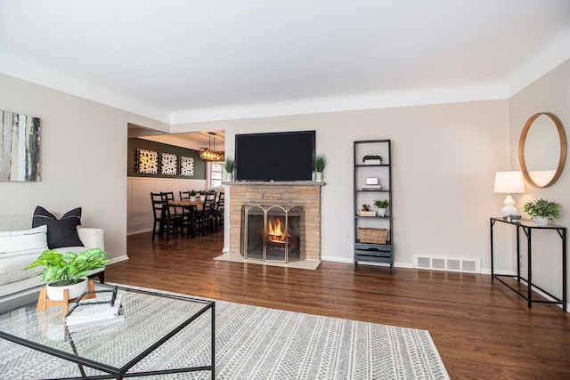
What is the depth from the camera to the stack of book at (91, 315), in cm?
144.1
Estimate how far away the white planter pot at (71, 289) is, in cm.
151.7
